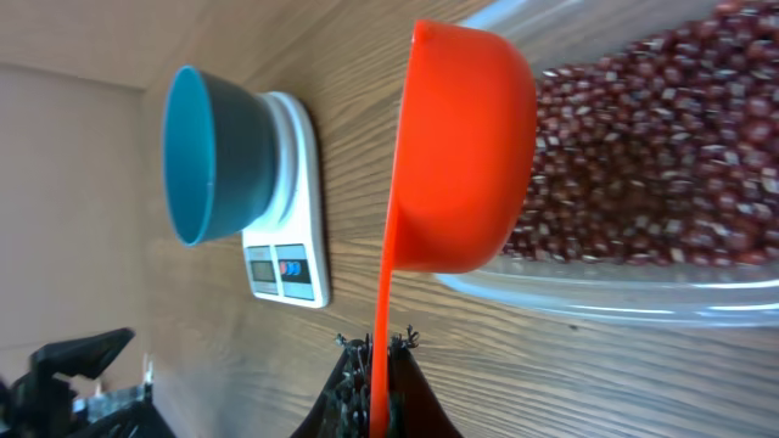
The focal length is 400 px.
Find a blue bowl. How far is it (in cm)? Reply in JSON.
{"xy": [217, 134], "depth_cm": 30.6}
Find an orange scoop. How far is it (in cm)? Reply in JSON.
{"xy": [466, 132], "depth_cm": 9.7}
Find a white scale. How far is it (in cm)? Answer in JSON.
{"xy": [285, 254], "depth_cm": 39.9}
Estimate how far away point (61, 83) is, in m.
0.866
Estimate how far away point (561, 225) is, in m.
0.172
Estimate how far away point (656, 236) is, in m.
0.143
